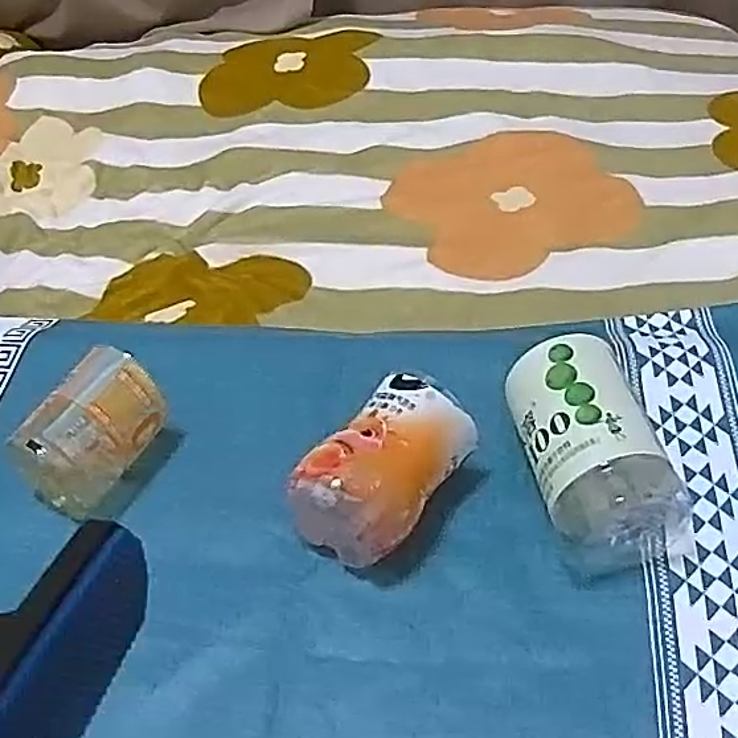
Does this frame include the orange-pink bottle? True or false?
True.
Locate an orange-label jar-like bottle with one point.
91,429
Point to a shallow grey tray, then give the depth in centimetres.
I don't see a shallow grey tray.
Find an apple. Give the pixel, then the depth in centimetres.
I can't answer that: there isn't an apple in the photo.
